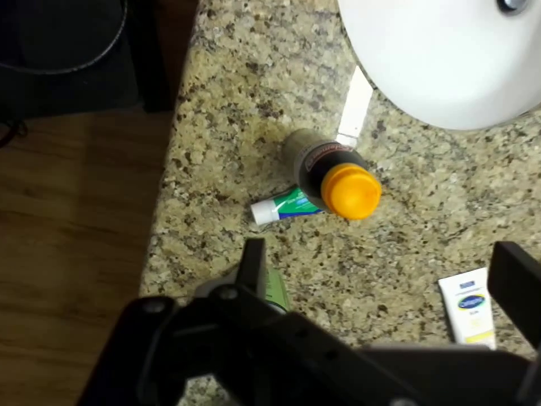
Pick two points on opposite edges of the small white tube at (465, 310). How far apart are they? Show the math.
Real size ≈ 5.4 cm
Edge pixels: (447, 313), (491, 308)
Size in the image = √((491 − 447)² + (313 − 308)²) = 44 px
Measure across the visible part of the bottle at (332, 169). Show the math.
Real size ≈ 4.8 cm
Edge pixels: (316, 206), (343, 145)
Size in the image = √((343 − 316)² + (206 − 145)²) = 67 px
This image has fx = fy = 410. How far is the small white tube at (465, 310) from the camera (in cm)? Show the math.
Depth = focal length × real size ÷ size in the image = 410 × 5.4 ÷ 44 = 50.3 cm
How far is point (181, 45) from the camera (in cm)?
113.0
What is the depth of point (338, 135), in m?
0.443
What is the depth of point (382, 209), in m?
0.469
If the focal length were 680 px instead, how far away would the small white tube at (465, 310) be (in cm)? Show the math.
Depth = focal length × real size ÷ size in the image = 680 × 5.4 ÷ 44 = 83.5 cm
